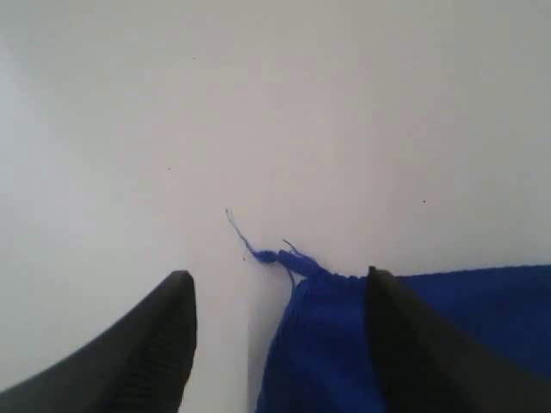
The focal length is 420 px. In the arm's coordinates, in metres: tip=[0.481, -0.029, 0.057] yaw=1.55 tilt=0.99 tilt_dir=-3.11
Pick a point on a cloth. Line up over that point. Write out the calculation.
Cloth: at (494, 308)
Going straight down, the gripper lands at: (287, 354)
Offset right in the picture ≈ 0.081 m
Offset up in the picture ≈ 0.017 m
Picture right, in the arm's axes = (cos(yaw), sin(yaw)) = (cos(1.55), sin(1.55)) = (0.021, 1.000)
Picture up, in the arm's axes = (-sin(yaw), cos(yaw)) = (-1.000, 0.021)
Move = offset right × picture right + offset up × picture up = 0.081 × (0.021, 1.000) + 0.017 × (-1.000, 0.021) = (-0.015, 0.081) m
Target = tip + move = (0.481, -0.029) + (-0.015, 0.081) = (0.466, 0.052) m
Length of the move = √((-0.015)² + 0.081²) = 0.082 m
Lined up already (within 0.02 m)? 0.082 ≥ 0.02, so no
